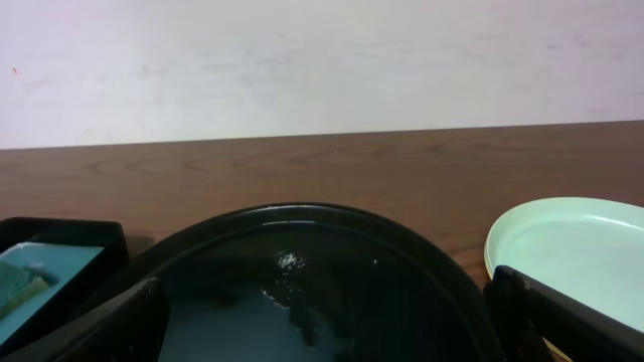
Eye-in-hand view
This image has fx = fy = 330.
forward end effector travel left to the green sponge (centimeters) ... 17
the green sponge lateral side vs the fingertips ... left
